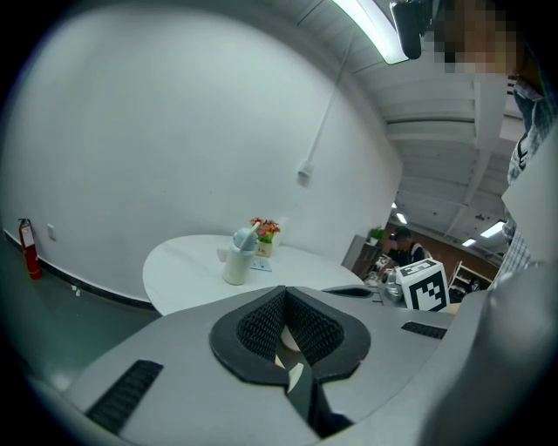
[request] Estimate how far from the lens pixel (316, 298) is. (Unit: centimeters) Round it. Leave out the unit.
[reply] 9
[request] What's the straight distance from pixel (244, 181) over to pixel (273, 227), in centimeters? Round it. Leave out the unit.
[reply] 33
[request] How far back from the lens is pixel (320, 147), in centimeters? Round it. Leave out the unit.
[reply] 88
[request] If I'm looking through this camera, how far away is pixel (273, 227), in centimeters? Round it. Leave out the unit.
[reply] 65
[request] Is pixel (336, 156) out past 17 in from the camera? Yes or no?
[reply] Yes.
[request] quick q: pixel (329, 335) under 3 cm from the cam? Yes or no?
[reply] No.
